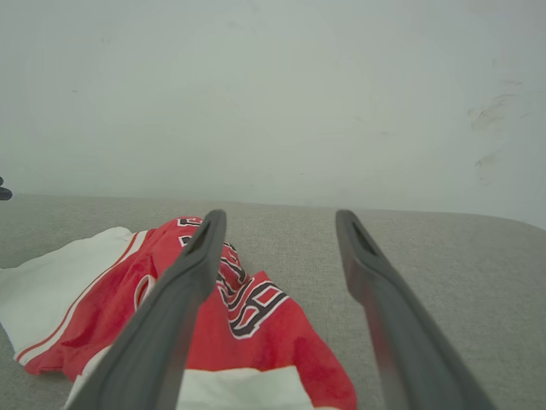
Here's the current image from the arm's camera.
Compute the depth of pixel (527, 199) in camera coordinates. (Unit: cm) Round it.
55 centimeters
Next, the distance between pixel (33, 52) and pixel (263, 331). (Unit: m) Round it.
0.74 meters
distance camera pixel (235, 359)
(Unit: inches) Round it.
6 inches
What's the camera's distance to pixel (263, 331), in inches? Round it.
7 inches
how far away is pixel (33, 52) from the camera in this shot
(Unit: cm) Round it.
56 centimeters
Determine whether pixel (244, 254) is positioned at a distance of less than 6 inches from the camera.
no
